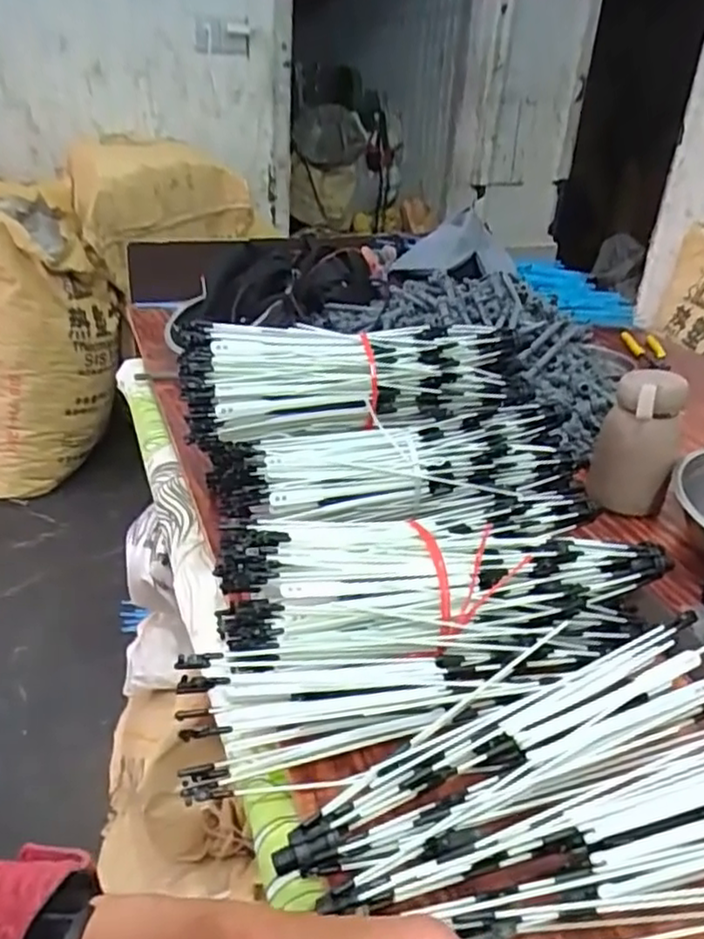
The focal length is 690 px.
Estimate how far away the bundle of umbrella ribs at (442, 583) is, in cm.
51.3
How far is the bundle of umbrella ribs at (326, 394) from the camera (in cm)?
64.1
